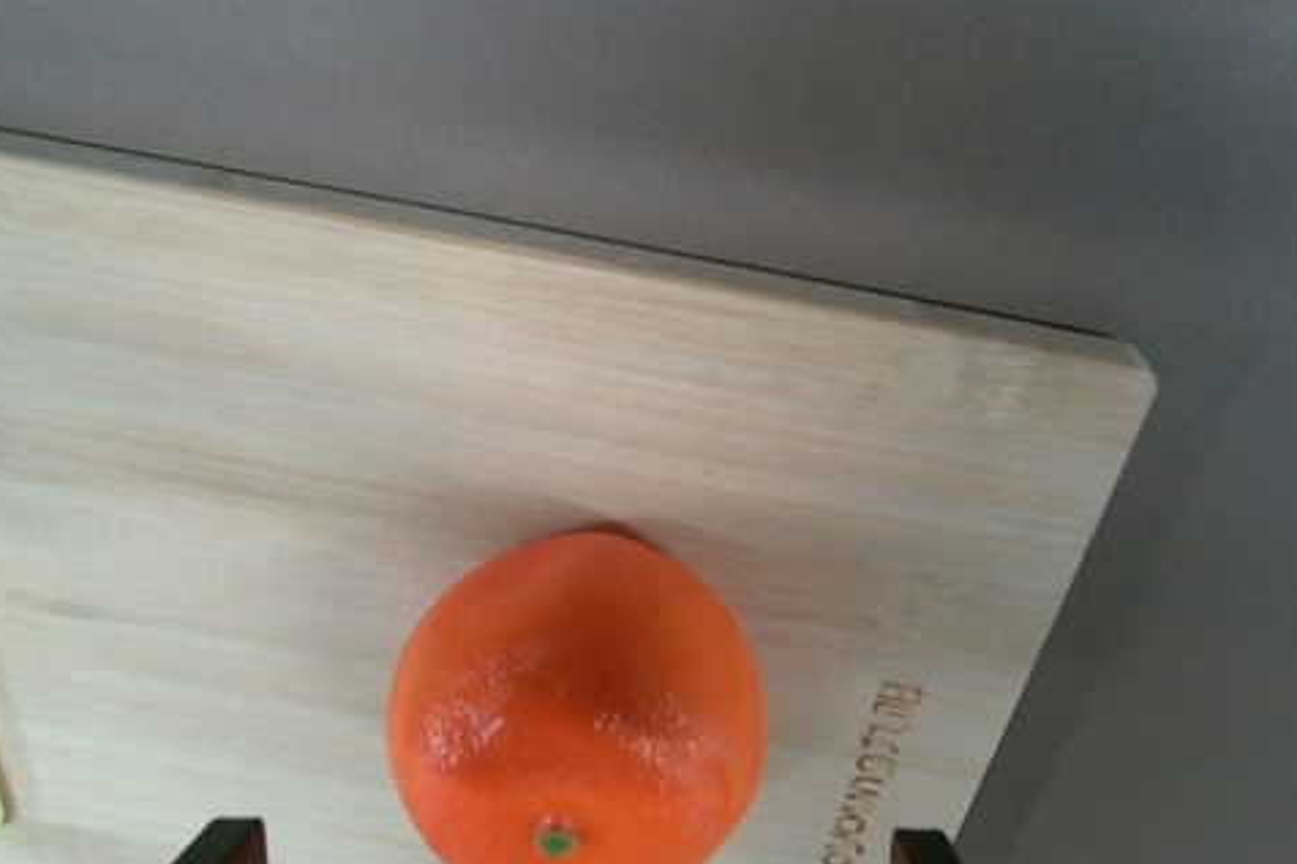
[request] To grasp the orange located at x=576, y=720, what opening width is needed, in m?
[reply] 0.074
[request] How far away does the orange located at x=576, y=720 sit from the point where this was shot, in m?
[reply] 0.186
